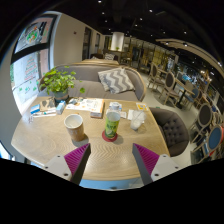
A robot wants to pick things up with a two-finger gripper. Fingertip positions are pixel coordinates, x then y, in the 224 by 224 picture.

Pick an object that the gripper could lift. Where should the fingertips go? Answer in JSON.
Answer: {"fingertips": [[103, 115], [122, 118]]}

